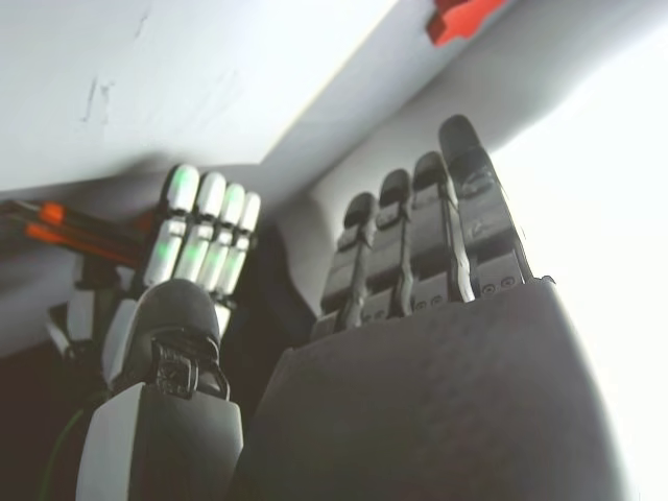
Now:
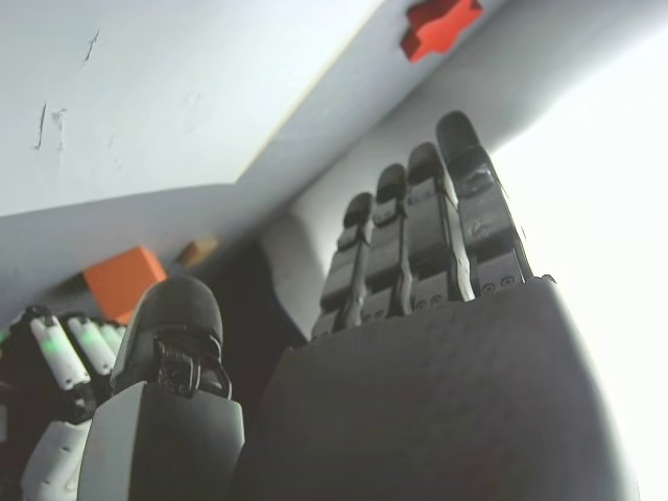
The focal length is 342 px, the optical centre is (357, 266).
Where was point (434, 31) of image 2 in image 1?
[460, 15]
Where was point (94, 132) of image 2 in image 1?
[137, 106]
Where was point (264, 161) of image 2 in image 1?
[288, 142]
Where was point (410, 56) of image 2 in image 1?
[435, 41]
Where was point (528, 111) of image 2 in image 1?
[551, 97]
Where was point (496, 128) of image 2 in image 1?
[515, 115]
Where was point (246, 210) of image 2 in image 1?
[268, 192]
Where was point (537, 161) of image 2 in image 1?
[557, 148]
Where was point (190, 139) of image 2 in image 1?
[222, 117]
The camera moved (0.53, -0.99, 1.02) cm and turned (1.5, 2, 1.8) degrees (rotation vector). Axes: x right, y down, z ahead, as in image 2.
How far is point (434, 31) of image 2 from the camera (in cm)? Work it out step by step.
Match in image 1: (460, 15)
Lens distortion: small
Without the rotation = (460, 15) rotated by (-1.5, -2, -1.8) degrees = (438, 28)
Shift in x = 438 - 434 = 4 px, too small to triangulate
Estimated depth ≈ 23.7 cm
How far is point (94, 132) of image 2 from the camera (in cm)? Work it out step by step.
Match in image 1: (137, 106)
Lens distortion: small
Without the rotation = (137, 106) rotated by (-1.5, -2, -1.8) degrees = (118, 120)
Shift in x = 118 - 94 = 24 px
Pixels from centre = 118 - 357 = -239 px
Depth = (focal length × move right - pixels from centre × move ahead) / shift = (342 × 0.53 - (-239) × 1.02) / 24 = (181.26 - (-243.78)) / 24 = 425.04 / 24 = 17.7 cm
